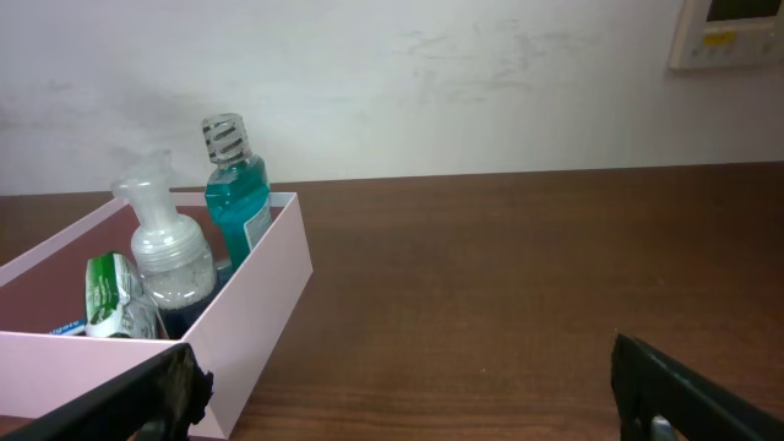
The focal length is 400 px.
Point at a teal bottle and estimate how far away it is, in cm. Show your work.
Location: (235, 197)
Edges: (205, 198), (268, 185)
Span in pixels = √((268 − 205)² + (198 − 185)²) = 64 px
Physical span ≈ 5.4 cm
Distance = focal length × physical span / span in pixels = 400 × 5.4 / 64 = 33.8 cm
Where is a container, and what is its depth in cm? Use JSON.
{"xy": [263, 294], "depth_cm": 31.2}
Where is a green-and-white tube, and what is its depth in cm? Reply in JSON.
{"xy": [114, 294], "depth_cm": 30.8}
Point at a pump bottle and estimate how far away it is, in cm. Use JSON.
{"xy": [165, 250], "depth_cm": 24.3}
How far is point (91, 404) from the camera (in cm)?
6.6
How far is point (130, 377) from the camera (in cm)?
7.5
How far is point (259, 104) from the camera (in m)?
0.59
